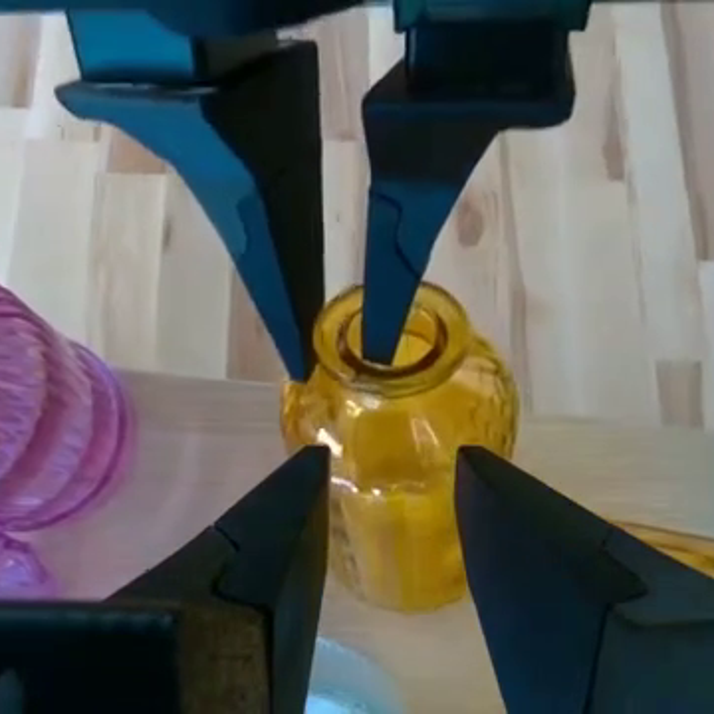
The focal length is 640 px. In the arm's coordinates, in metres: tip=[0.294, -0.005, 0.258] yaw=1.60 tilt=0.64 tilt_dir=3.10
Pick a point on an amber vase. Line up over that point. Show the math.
Amber vase: at (393, 415)
Spot straight below the gripper: (381, 492)
Offset right in the image ≈ 0.002 m
Offset up in the image ≈ 0.016 m
Image right, in the arm's axes = (cos(yaw), sin(yaw)) = (cos(1.60), sin(1.60)) = (-0.029, 1.000)
Image up, in the arm's axes = (-sin(yaw), cos(yaw)) = (-1.000, -0.029)
Move = offset right * image right + offset up * image up = 0.002 * (-0.029, 1.000) + 0.016 * (-1.000, -0.029) = (-0.016, 0.002) m
New position = tip + move = (0.294, -0.005) + (-0.016, 0.002) = (0.278, -0.003) m
Length of the move = sqrt((-0.016)^2 + 0.002^2) = 0.016 m
Lined up to begin with (within 0.02 m)? 0.016 < 0.02, so yes
